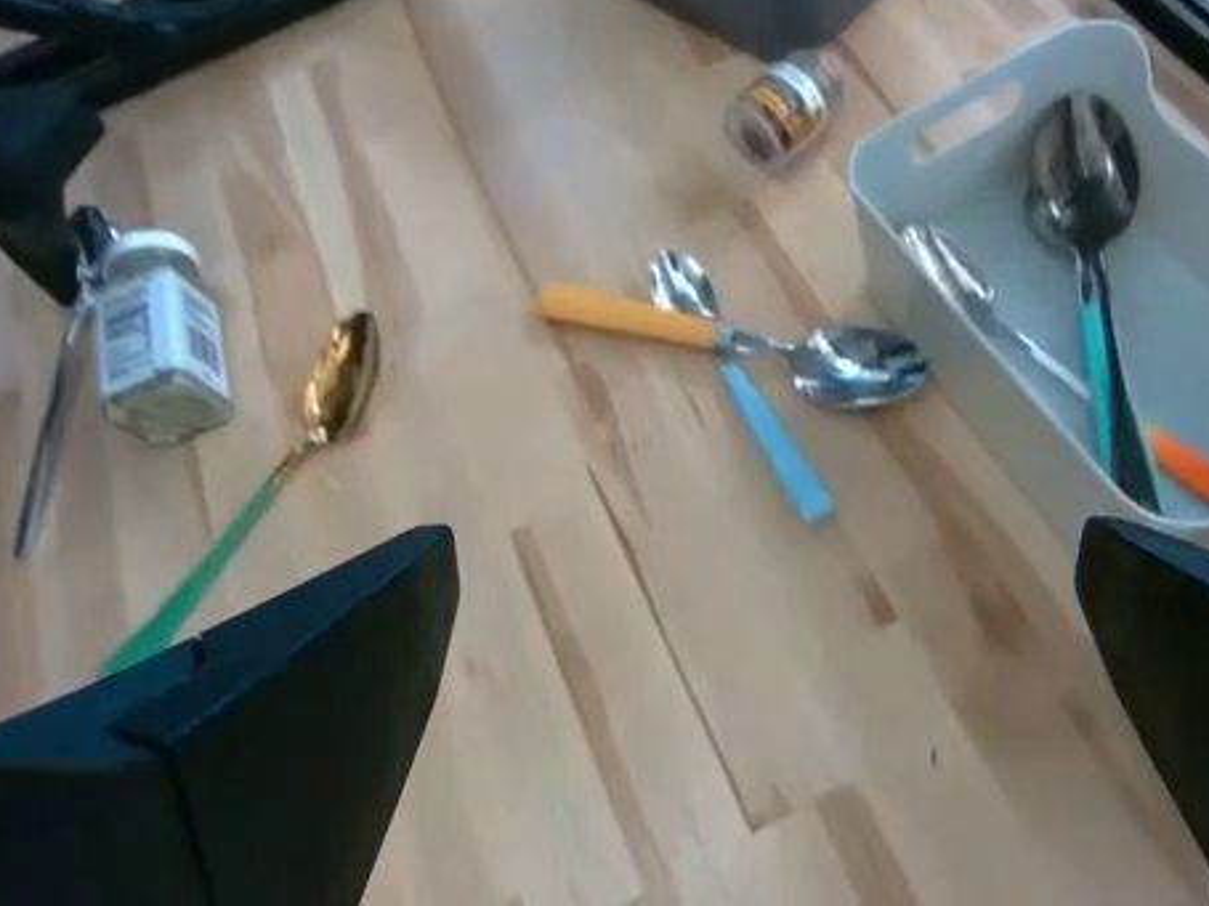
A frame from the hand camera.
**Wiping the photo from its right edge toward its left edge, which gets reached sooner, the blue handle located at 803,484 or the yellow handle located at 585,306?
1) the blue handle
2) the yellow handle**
1

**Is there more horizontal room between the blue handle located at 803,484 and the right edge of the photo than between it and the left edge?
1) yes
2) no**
2

